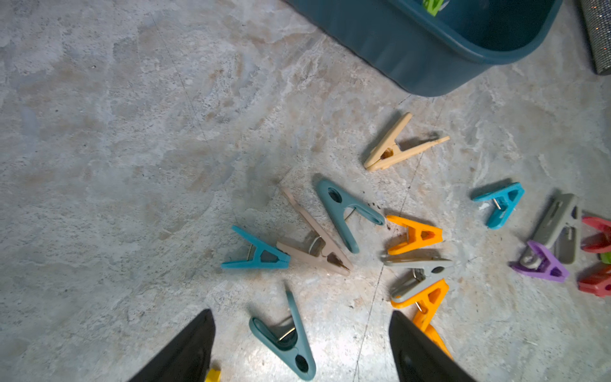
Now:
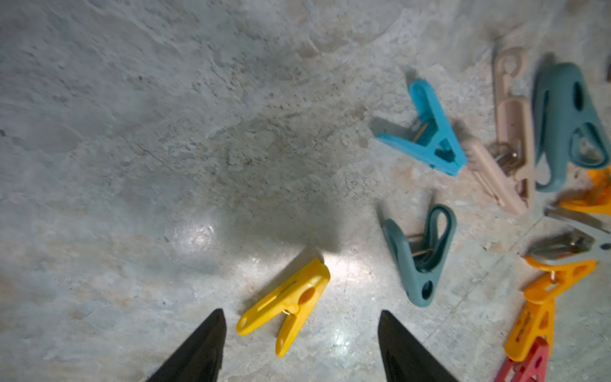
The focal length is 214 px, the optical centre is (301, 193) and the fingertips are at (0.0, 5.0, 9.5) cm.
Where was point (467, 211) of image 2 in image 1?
[319, 284]
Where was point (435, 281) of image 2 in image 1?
[304, 353]
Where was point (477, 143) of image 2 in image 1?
[280, 244]
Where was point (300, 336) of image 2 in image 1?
out of view
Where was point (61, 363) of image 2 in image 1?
out of view
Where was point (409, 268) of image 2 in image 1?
[277, 352]
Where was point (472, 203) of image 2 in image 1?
[319, 277]
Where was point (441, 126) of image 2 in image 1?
[256, 244]
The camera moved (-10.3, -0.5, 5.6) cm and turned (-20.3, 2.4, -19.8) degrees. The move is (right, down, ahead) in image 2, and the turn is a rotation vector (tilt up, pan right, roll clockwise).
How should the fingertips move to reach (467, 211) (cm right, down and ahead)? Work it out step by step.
Match in image 1: (319, 284)
Lens distortion: small
Corrected for the turn = (319, 284) rotated by (20.3, -2.4, 19.8) degrees = (292, 204)
Shift in x = 292 - 467 = -175 px
Pixels from centre = 292 - 301 = -9 px
Depth = (focal length * move right - pixels from centre * move ahead) / shift = (214 * (-10.3) - (-9) * 5.6) / (-175) = (-2204.2 - (-50.4)) / (-175) = -2153.8 / (-175) = 12.3 cm
Right of the camera = (x - centre x) * depth / focal length = (467 - 301) * 12.3 / 214 = 9.5 cm
Down from the camera = (y - centre y) * depth / focal length = (211 - 193) * 12.3 / 214 = 1.0 cm
From the fingertips = (right, down, depth) - fingertips = (9.5, 1.0, 12.3) - (0.0, 5.0, 9.5) = (9.5, -4.0, 2.8) cm
Between the fingers? no
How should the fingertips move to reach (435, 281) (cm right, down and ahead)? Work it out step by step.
Match in image 1: (304, 353)
Lens distortion: small
Corrected for the turn = (304, 353) rotated by (20.3, -2.4, 19.8) degrees = (261, 250)
Shift in x = 261 - 435 = -174 px
Pixels from centre = 261 - 301 = -40 px
Depth = (focal length * move right - pixels from centre * move ahead) / shift = (214 * (-10.3) - (-40) * 5.6) / (-174) = (-2204.2 - (-224)) / (-174) = -1980.2 / (-174) = 11.4 cm
Right of the camera ≈ 7.1 cm
Down from the camera ≈ 4.4 cm
From the fingertips = (right, down, depth) - fingertips = (7.1, 4.4, 11.4) - (0.0, 5.0, 9.5) = (7.1, -0.6, 1.9) cm
Between the fingers? no
